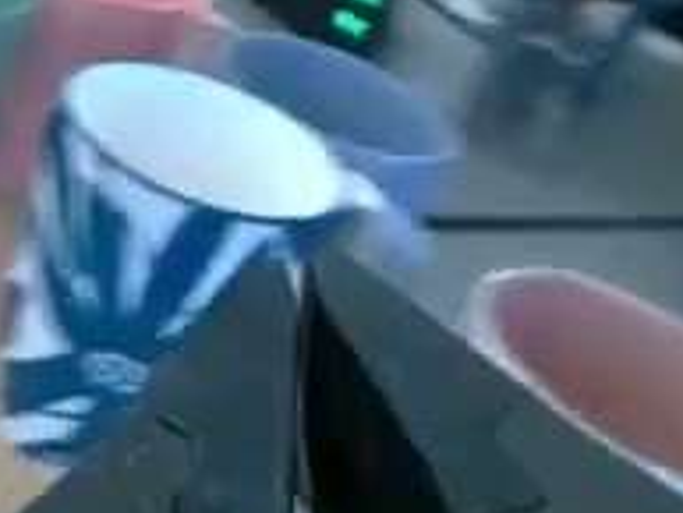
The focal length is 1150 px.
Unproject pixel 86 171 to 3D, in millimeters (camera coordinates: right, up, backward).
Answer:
(-64, 21, -282)

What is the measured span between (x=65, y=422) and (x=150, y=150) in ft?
0.270

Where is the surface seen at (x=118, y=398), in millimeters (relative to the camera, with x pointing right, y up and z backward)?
(-60, -37, -308)

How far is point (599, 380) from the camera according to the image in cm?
35.9

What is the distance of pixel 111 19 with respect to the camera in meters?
0.391

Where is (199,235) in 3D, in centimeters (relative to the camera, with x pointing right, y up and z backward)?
(-3.5, 0.5, -28.1)

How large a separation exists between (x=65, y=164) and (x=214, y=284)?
4.9 cm

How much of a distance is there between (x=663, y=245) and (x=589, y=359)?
11.569ft

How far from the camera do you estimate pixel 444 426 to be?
7.3 centimetres

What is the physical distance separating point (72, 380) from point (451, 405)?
24.7 centimetres

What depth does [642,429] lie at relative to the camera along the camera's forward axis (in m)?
0.345

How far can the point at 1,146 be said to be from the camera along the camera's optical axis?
0.424 metres

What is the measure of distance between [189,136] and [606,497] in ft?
0.817

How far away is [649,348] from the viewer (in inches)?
14.34

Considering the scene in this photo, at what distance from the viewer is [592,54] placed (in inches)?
173.75

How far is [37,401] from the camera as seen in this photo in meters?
0.318

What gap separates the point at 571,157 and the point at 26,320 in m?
3.939

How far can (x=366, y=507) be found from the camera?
88 mm
